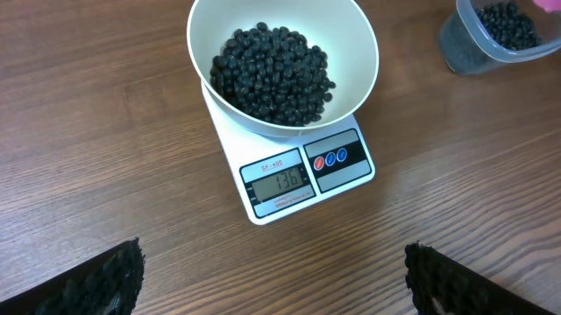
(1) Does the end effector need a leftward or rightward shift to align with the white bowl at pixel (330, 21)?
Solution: Right.
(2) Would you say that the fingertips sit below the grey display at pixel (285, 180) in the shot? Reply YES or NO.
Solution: YES.
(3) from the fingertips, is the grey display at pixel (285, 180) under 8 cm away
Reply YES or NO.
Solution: NO.
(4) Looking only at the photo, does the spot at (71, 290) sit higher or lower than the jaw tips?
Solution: Lower.
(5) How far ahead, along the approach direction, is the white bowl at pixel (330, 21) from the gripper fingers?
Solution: 25.8 cm.
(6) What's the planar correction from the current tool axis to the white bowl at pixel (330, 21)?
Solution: 5.1 cm right, 7.1 cm up.
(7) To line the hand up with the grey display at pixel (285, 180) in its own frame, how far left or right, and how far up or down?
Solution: 0.4 cm right, 7.8 cm down.
